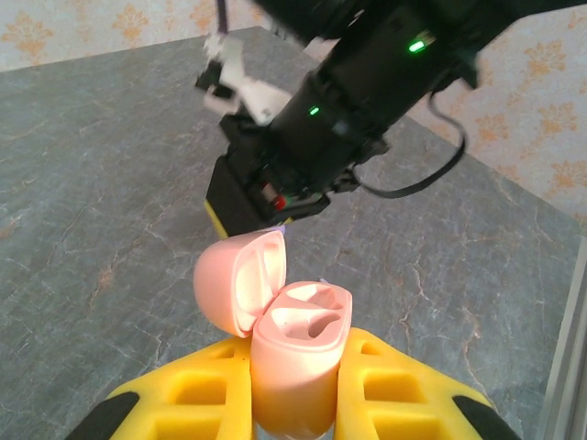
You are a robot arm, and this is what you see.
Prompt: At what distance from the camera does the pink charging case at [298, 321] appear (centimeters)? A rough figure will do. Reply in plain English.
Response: That's 9 cm.

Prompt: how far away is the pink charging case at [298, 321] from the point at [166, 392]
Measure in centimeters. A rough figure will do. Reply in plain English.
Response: The distance is about 3 cm.

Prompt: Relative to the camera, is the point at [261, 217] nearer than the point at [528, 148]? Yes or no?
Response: yes

